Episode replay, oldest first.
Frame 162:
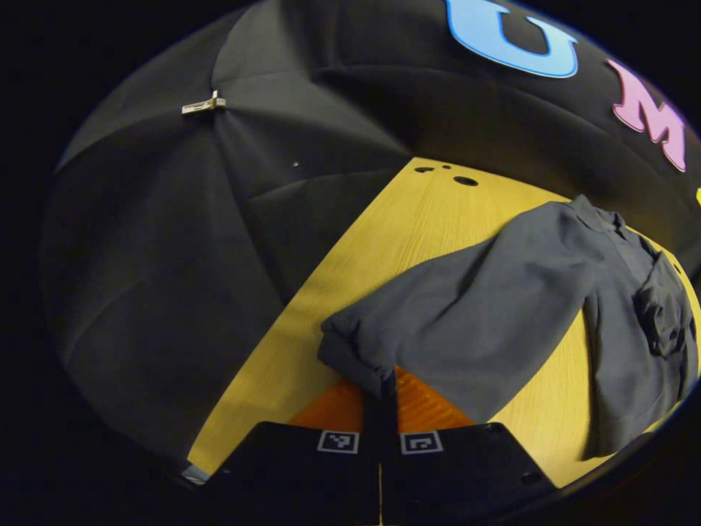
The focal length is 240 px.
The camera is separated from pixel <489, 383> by 11.5 centimeters.
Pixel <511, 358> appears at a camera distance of 12.7 centimeters.
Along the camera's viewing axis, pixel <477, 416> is 9.9 centimeters out.
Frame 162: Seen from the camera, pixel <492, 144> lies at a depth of 39.3 centimeters.
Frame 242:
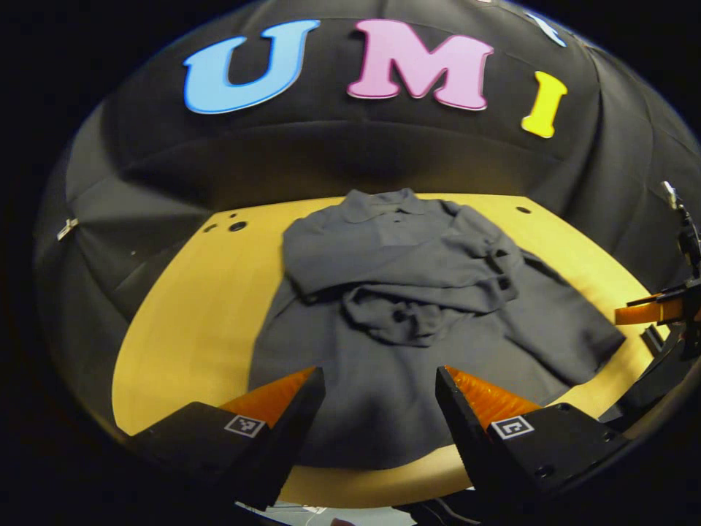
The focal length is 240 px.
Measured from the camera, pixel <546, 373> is 16.6 centimeters away.
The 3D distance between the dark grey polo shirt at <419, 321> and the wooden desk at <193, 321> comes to 33.2 centimeters.
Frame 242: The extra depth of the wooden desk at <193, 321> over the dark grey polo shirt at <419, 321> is 5.7 centimeters.
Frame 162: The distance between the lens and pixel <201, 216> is 40.4 centimeters.
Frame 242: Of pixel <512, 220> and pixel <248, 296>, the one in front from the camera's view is pixel <248, 296>.
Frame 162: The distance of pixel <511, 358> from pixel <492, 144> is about 51.1 centimeters.
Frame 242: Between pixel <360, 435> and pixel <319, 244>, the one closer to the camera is pixel <360, 435>.
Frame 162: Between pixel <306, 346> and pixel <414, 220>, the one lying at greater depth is pixel <414, 220>.
